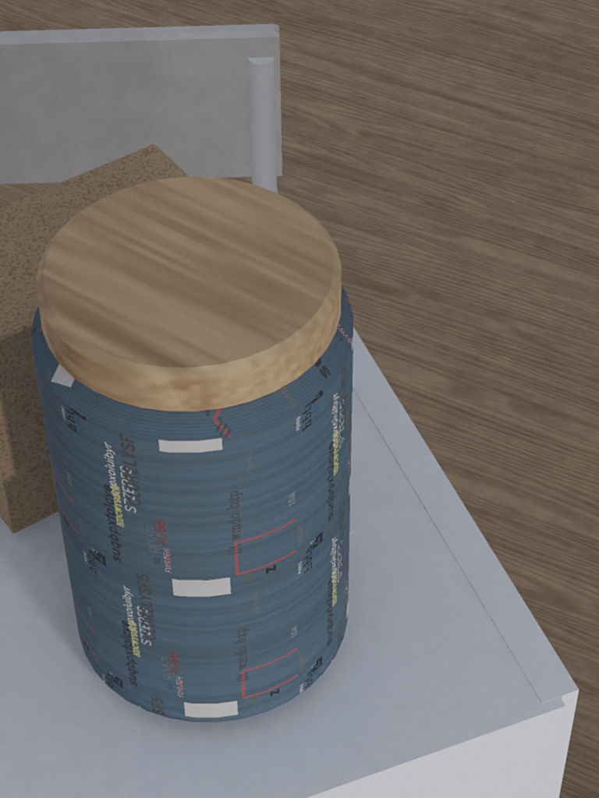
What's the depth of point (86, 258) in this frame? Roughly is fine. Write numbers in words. Forty-four centimetres.
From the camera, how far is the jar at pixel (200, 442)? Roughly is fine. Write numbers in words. Forty-two centimetres.
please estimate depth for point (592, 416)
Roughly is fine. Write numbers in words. Two hundred fifty-nine centimetres.
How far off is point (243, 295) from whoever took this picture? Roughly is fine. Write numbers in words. Forty-three centimetres.
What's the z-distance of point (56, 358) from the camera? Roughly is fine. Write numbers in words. Forty-three centimetres.
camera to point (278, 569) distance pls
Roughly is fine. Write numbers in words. Forty-seven centimetres.
